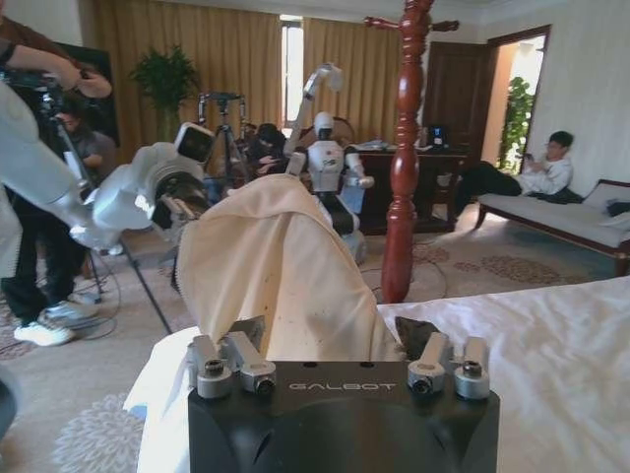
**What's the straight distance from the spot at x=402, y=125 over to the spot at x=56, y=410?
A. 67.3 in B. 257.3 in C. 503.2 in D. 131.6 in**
A

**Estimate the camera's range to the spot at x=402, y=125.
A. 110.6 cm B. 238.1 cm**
A

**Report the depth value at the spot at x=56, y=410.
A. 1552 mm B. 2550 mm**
A

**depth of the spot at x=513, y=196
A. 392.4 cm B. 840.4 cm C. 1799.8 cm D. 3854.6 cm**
A

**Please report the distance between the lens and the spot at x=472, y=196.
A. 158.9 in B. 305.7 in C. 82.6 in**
A

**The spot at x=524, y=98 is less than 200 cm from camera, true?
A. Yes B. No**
B

